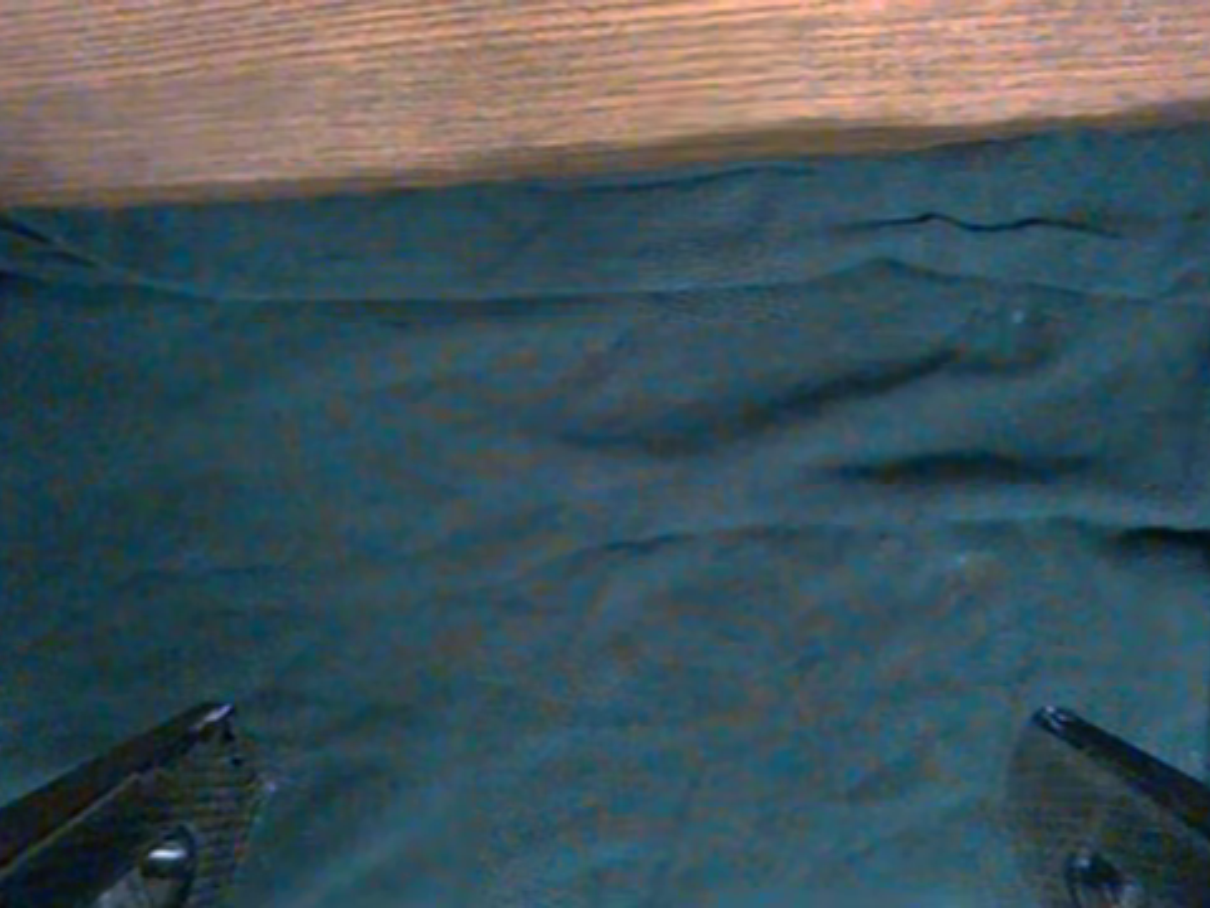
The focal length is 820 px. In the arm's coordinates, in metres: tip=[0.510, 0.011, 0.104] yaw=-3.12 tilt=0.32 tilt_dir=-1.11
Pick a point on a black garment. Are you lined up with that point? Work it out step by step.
Black garment: at (633, 490)
Spot straight below the gripper: (694, 532)
Gap right in the picture ≈ -0.015 m
Gap up in the picture ≈ 0.010 m
Picture right, in the arm's axes = (cos(yaw), sin(yaw)) = (cos(-3.12), sin(-3.12)) = (-1.000, -0.022)
Picture up, in the arm's axes = (-sin(yaw), cos(yaw)) = (0.022, -1.000)
Move = gap right × picture right + gap up × picture up = -0.015 × (-1.000, -0.022) + 0.010 × (0.022, -1.000) = (0.015, -0.010) m
Target = tip + move = (0.510, 0.011) + (0.015, -0.010) = (0.525, 0.001) m
Distance to move = √(0.015² + (-0.010)²) = 0.018 m
Lined up (within 0.02 m)? 0.018 < 0.02, so yes
